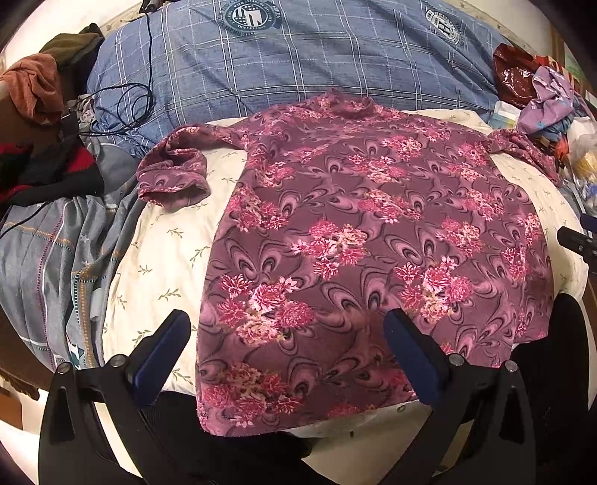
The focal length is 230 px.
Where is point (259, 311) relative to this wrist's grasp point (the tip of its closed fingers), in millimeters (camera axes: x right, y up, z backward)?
(-22, -15, -37)

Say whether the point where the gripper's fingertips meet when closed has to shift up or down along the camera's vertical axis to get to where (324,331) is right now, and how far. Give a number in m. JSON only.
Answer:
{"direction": "down", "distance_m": 0.027}

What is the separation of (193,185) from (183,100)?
33.1 centimetres

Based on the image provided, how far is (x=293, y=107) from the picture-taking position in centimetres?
39.8

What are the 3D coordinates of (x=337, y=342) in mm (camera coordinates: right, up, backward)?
(34, -69, -153)

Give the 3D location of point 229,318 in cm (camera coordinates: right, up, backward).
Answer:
(-4.6, -5.5, -16.5)

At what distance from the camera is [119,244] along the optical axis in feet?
0.840

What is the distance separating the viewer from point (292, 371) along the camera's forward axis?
14.4 cm

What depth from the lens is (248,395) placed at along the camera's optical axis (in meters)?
0.137

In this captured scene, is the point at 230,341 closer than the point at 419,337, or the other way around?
the point at 419,337

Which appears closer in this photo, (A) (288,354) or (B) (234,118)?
(A) (288,354)

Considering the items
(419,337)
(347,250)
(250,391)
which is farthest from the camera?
(347,250)

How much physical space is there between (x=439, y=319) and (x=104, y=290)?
0.357m

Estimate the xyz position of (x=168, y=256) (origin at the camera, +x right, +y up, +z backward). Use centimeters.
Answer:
(-13.0, -1.1, -22.3)

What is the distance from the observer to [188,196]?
0.266 metres

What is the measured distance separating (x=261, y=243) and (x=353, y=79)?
0.457 m

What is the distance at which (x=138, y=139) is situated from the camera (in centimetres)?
44.7

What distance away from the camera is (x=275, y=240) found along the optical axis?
20.5cm

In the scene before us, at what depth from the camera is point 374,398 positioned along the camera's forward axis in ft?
0.451

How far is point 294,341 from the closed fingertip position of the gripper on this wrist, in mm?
41

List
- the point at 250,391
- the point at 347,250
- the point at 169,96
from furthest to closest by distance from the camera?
the point at 169,96 > the point at 347,250 > the point at 250,391

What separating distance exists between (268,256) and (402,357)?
0.137 m

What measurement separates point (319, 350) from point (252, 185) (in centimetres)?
17.3

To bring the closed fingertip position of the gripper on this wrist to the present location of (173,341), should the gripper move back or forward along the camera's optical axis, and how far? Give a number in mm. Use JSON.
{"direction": "back", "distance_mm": 48}

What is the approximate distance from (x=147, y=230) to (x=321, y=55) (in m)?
0.490

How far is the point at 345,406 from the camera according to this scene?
13.8 cm

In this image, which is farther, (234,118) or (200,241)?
(234,118)
